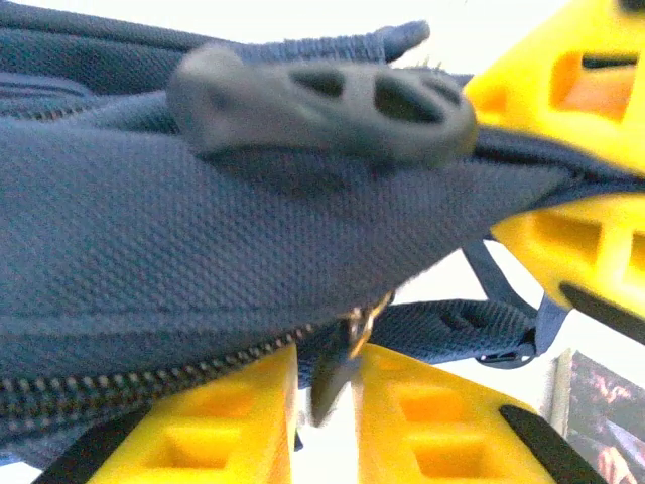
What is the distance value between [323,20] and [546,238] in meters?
0.50

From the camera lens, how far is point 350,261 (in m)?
0.06

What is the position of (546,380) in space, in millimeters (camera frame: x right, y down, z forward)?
(153, 95, 264)

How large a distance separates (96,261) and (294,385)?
1.99 inches

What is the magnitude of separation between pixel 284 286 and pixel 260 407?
2.4cm

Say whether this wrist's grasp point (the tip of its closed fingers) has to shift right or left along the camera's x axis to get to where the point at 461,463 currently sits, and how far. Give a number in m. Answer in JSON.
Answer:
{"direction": "right", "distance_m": 0.021}

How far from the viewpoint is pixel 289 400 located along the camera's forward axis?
7.8cm

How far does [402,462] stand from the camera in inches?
2.02

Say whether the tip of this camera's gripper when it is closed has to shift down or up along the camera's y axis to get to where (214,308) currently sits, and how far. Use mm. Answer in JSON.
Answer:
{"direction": "up", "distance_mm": 21}

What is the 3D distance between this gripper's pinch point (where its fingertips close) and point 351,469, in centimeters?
13.8

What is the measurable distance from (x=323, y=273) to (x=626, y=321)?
48 millimetres

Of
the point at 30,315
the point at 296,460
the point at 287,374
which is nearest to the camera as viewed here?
the point at 30,315

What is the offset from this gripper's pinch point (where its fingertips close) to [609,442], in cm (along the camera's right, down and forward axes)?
(16.5, 8.7, 13.0)

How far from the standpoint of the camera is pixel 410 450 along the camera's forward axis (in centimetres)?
5.4

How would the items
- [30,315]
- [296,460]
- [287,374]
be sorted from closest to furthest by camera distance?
[30,315] < [287,374] < [296,460]

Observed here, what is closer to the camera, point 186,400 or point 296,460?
point 186,400

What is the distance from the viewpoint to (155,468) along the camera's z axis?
51 mm

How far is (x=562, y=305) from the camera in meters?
0.07

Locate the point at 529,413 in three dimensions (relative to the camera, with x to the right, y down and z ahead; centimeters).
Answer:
(3.3, 2.7, 6.2)

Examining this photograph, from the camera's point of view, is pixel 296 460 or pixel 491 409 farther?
pixel 296 460

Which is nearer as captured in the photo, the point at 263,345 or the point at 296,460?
the point at 263,345

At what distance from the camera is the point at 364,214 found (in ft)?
0.18

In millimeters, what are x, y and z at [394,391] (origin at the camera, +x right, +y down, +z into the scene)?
(13, 27, 69)

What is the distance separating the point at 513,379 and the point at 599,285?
0.23 m

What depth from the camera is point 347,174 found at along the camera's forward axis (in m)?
0.05

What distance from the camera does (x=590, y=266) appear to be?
6.2 cm

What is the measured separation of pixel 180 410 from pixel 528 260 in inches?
2.58
